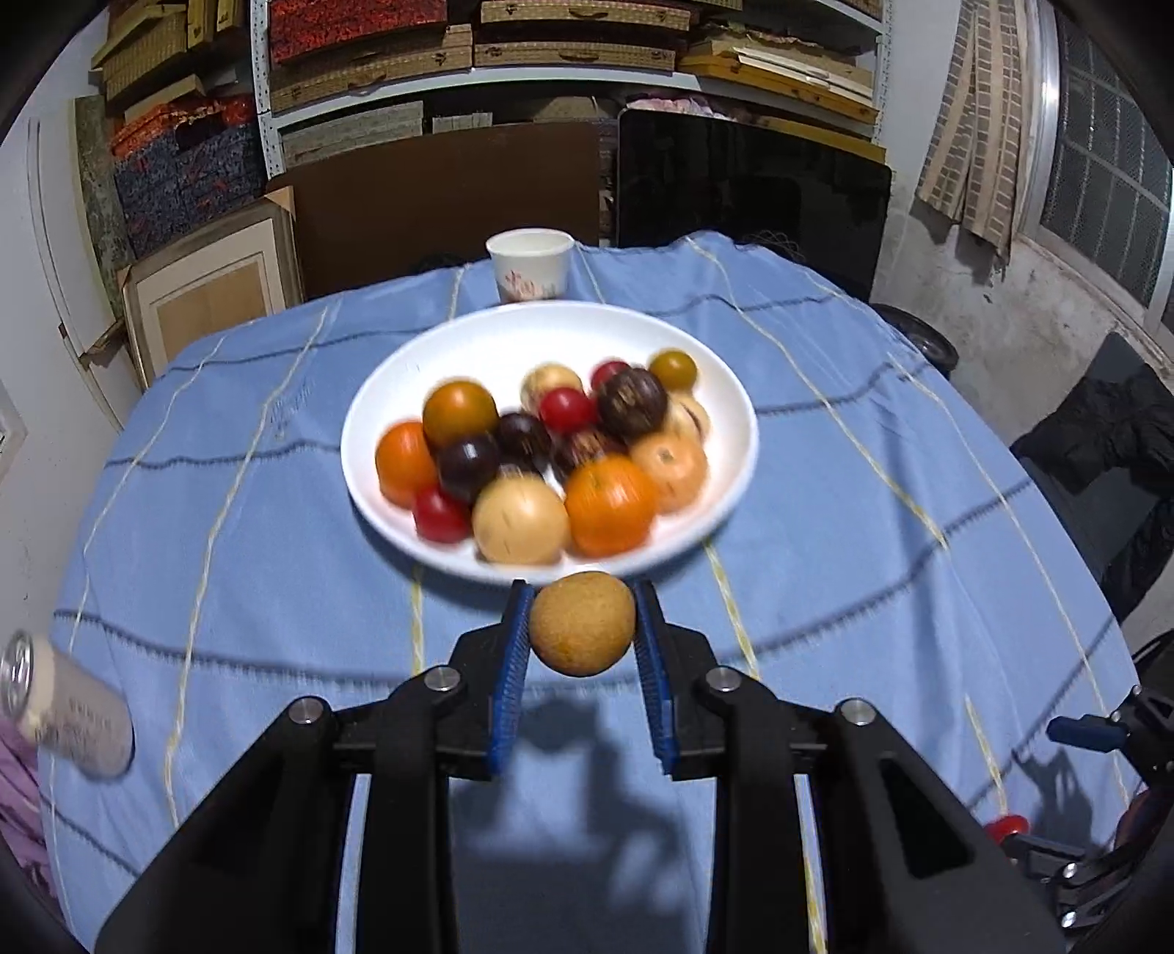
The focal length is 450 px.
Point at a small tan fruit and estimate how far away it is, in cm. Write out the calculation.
Location: (585, 617)
Opposite edges: (530, 623), (635, 623)
Apparent size = 635 - 530 = 105 px
Real size ≈ 2.6 cm
Distance = focal length × real size / apparent size = 450 × 2.6 / 105 = 11.1 cm
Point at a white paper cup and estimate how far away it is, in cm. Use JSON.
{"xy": [532, 260], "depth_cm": 32.2}
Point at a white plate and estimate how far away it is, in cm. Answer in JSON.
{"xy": [495, 346], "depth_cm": 34.2}
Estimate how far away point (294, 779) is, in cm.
4.8
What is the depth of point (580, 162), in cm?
96.6
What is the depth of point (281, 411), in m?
0.316
